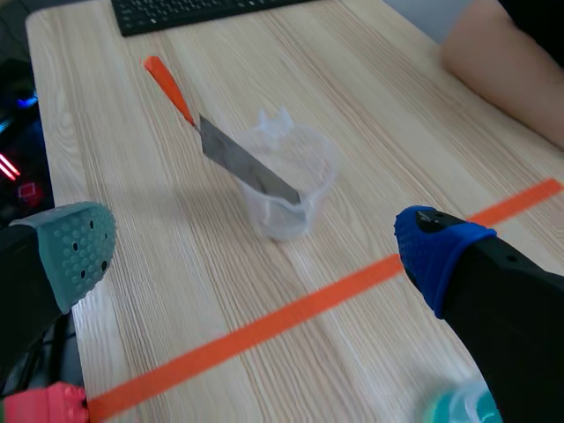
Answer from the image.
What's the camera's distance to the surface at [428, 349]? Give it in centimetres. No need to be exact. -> The surface at [428, 349] sits about 30 centimetres away.
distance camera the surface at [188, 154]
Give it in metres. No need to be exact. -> Around 0.42 metres.
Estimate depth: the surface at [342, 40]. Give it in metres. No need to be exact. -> Around 0.57 metres.
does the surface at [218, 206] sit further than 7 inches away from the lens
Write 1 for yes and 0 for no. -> 1
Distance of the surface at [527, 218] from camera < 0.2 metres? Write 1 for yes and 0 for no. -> 0
